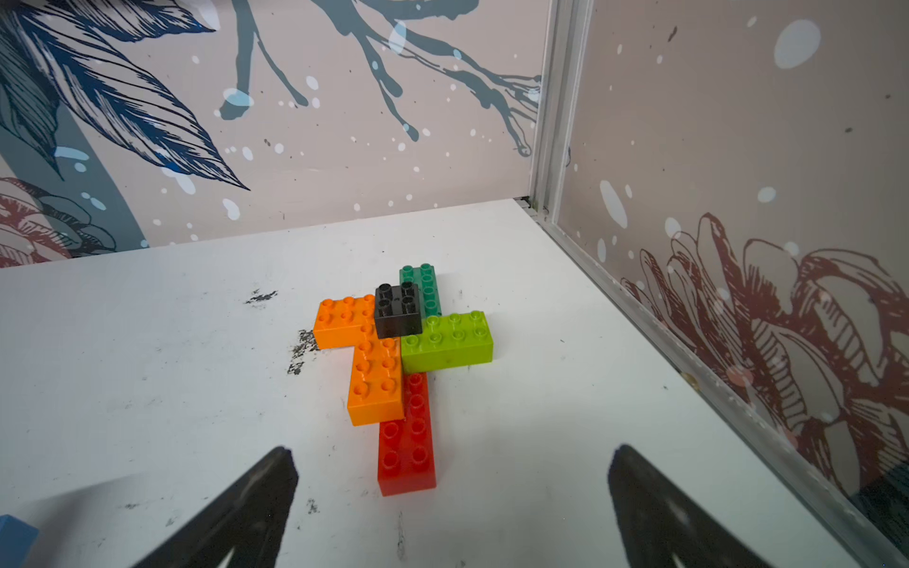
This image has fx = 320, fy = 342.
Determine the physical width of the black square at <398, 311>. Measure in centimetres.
3.3
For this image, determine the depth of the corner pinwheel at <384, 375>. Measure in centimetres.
20.3
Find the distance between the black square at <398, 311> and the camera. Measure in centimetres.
22.4
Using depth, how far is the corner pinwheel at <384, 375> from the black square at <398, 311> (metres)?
0.042
